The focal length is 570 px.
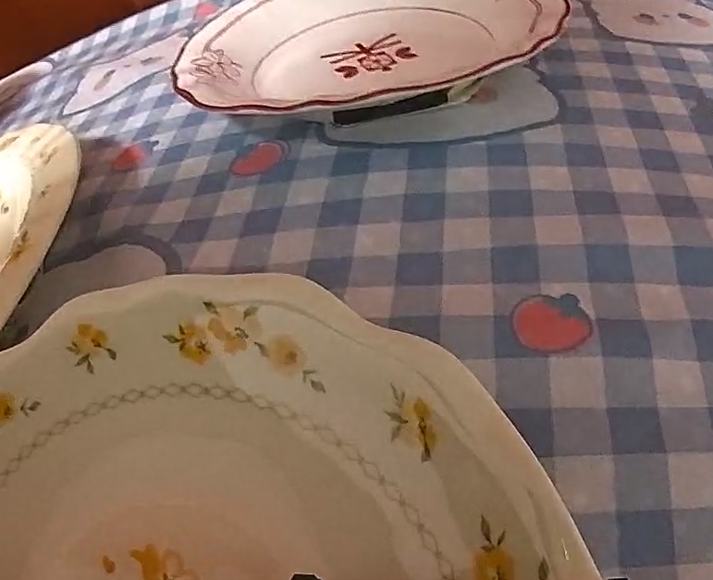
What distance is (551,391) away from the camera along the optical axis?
143 mm

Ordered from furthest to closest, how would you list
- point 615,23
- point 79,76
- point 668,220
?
point 79,76 → point 615,23 → point 668,220

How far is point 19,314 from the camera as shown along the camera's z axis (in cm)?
21.8

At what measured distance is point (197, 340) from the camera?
14.4cm

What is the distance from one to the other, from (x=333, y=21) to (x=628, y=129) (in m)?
0.17

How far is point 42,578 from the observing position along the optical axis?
0.438 feet

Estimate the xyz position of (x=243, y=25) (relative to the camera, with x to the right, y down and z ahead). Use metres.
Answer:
(-0.065, -0.146, 0.282)

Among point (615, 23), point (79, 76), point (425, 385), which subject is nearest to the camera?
point (425, 385)

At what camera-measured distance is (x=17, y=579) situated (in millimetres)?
134

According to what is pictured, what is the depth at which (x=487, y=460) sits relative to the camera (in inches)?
3.98

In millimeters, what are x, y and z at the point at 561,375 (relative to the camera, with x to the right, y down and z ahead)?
(55, 22, 146)

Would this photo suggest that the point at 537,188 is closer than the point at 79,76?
Yes

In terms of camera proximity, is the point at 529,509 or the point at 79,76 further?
the point at 79,76

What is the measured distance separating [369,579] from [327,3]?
296mm

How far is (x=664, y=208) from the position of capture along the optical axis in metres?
0.18

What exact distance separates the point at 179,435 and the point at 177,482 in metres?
0.01

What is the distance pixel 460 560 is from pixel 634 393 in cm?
7.1

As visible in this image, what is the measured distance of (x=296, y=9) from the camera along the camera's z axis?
296 mm

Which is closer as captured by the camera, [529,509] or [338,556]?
[529,509]

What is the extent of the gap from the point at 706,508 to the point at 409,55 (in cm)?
23.0

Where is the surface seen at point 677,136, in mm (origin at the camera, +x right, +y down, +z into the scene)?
(126, -71, 204)

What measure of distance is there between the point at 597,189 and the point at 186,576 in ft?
0.59

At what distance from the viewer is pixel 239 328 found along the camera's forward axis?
0.14 metres
